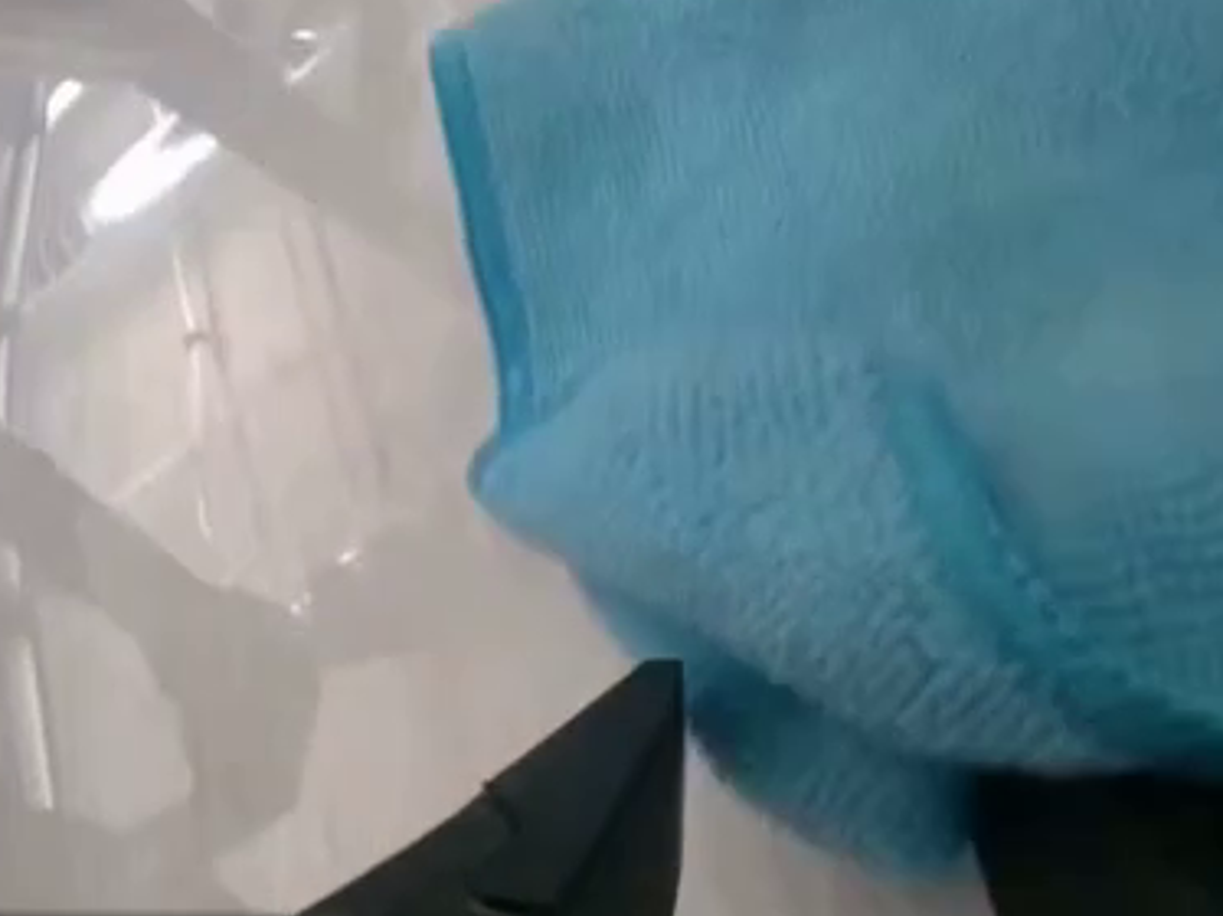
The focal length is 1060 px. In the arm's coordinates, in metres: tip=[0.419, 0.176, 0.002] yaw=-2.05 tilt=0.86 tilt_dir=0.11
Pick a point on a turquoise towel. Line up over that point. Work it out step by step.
Turquoise towel: at (1133, 289)
Spot straight below the gripper: (841, 700)
Offset right in the image ≈ 0.033 m
Offset up in the image ≈ 0.041 m
Image right, in the arm's axes = (cos(yaw), sin(yaw)) = (cos(-2.05), sin(-2.05)) = (-0.461, -0.887)
Image up, in the arm's axes = (-sin(yaw), cos(yaw)) = (0.887, -0.461)
Move = offset right * image right + offset up * image up = 0.033 * (-0.461, -0.887) + 0.041 * (0.887, -0.461) = (0.021, -0.048) m
Goal = tip + move = (0.419, 0.176) + (0.021, -0.048) = (0.440, 0.128) m
Length of the move = sqrt(0.021^2 + (-0.048)^2) = 0.052 m
Lined up before moving (within 0.02 m)? 0.052 >= 0.02, so no
